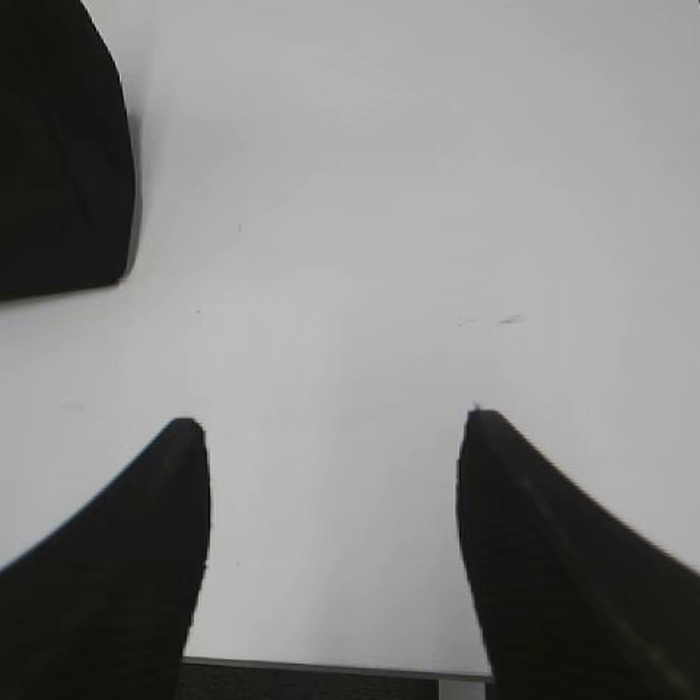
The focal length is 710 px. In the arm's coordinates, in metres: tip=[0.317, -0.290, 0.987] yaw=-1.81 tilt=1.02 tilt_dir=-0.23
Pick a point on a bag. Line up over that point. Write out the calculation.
Bag: at (6, 146)
Going straight down, the gripper lands at: (342, 674)
Gap right in the image ≈ -0.160 m
Gap up in the image ≈ 0.227 m
Image right, in the arm's axes = (cos(yaw), sin(yaw)) = (cos(-1.81), sin(-1.81)) = (-0.237, -0.972)
Image up, in the arm's axes = (-sin(yaw), cos(yaw)) = (0.972, -0.237)
Move = gap right × image right + gap up × image up = -0.160 × (-0.237, -0.972) + 0.227 × (0.972, -0.237) = (0.259, 0.102) m
New position = tip + move = (0.317, -0.290) + (0.259, 0.102) = (0.576, -0.188) m
Distance to move = √(0.259² + 0.102²) = 0.278 m
Already lined up (within 0.02 m)? 0.278 ≥ 0.02, so no
